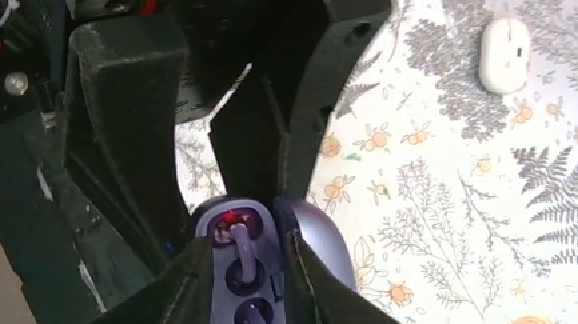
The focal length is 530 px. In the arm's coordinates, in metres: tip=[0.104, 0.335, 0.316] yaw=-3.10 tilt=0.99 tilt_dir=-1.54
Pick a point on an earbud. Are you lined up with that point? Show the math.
Earbud: pixel (246, 255)
Where the gripper would land if lowered vertically: (248, 247)
Gap right in the picture ≈ 0.000 m
Gap up in the picture ≈ -0.003 m
Picture right, in the arm's axes = (cos(yaw), sin(yaw)) = (cos(-3.10), sin(-3.10)) = (-0.999, -0.042)
Picture up, in the arm's axes = (-sin(yaw), cos(yaw)) = (0.042, -0.999)
Move = gap right · picture right + gap up · picture up = 0.000 · (-0.999, -0.042) + (-0.003) · (0.042, -0.999) = (0.000, 0.003) m
Target = tip + move = (0.104, 0.335) + (0.000, 0.003) = (0.104, 0.338) m
Distance to move = √(0.000² + 0.003²) = 0.003 m
Lined up (within 0.02 m)? 0.003 < 0.02, so yes
